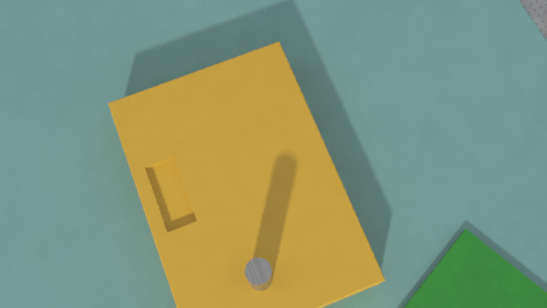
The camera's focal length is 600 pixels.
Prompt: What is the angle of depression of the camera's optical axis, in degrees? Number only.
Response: 73

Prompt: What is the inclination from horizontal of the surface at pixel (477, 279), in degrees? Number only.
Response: 0

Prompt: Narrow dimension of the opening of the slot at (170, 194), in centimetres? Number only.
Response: 1.5

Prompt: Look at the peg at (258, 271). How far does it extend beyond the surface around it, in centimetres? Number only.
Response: 3.0

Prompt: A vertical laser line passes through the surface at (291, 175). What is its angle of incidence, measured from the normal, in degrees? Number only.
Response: 0

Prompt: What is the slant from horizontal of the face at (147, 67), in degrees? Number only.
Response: 0

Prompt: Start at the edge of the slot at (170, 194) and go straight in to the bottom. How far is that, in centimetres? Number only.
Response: 0.4

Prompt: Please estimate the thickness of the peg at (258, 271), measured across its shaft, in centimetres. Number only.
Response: 1.1

